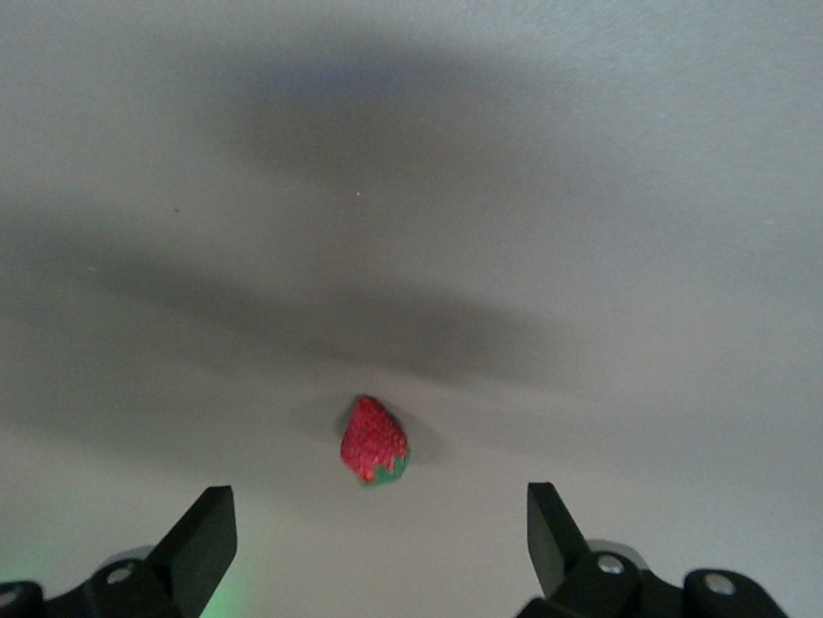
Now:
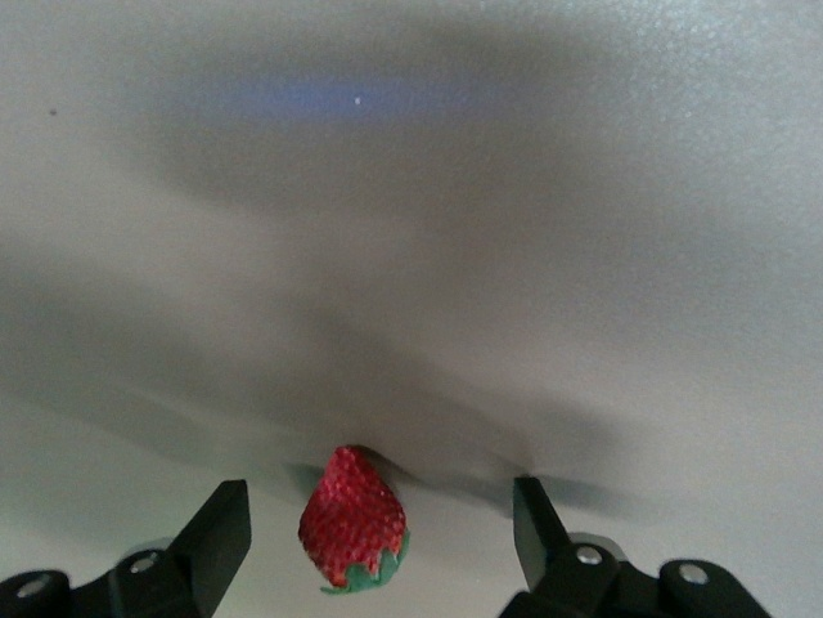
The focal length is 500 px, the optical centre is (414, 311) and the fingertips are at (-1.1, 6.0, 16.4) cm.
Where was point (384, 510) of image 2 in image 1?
[393, 433]
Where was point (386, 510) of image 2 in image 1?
[394, 433]
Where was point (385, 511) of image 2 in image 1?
[394, 434]
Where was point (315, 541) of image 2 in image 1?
[354, 456]
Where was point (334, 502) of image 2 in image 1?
[361, 432]
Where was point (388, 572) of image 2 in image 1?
[400, 470]
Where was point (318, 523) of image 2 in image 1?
[354, 445]
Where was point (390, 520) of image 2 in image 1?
[397, 439]
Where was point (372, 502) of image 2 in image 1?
[385, 429]
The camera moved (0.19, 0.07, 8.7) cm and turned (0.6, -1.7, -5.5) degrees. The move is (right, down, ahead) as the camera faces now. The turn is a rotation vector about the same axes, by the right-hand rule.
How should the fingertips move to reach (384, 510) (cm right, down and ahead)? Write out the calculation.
Match in image 1: (393, 433)
Lens distortion: small
Corrected for the turn = (393, 433) rotated by (-0.6, 1.7, 5.5) degrees = (396, 437)
Shift in y = 437 − 510 = -73 px
Pixels from centre = 437 − 311 = 126 px
Depth = (focal length × move down − pixels from centre × move ahead) / shift = (500 × 0.07 − 126 × 8.7) / (-73) = (35 − 1096.2) / (-73) = -1061.2 / (-73) = 14.5 cm
Right of the camera = (x − centre x) × depth / focal length = (384 − 414) × 14.5 / 500 = -0.9 cm
Down from the camera = (y − centre y) × depth / focal length = (510 − 311) × 14.5 / 500 = 5.8 cm
From the fingertips = (right, down, depth) − fingertips = (-0.9, 5.8, 14.5) − (-1.1, 6.0, 16.4) = (0.2, -0.2, -1.9) cm
Between the fingers? yes
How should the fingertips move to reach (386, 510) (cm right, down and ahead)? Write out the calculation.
Match in image 1: (394, 433)
Lens distortion: small
Corrected for the turn = (394, 433) rotated by (-0.6, 1.7, 5.5) degrees = (397, 437)
Shift in y = 437 − 510 = -73 px
Pixels from centre = 437 − 311 = 126 px
Depth = (focal length × move down − pixels from centre × move ahead) / shift = (500 × 0.07 − 126 × 8.7) / (-73) = (35 − 1096.2) / (-73) = -1061.2 / (-73) = 14.5 cm
Right of the camera = (x − centre x) × depth / focal length = (386 − 414) × 14.5 / 500 = -0.8 cm
Down from the camera = (y − centre y) × depth / focal length = (510 − 311) × 14.5 / 500 = 5.8 cm
From the fingertips = (right, down, depth) − fingertips = (-0.8, 5.8, 14.5) − (-1.1, 6.0, 16.4) = (0.3, -0.2, -1.9) cm
Between the fingers? yes
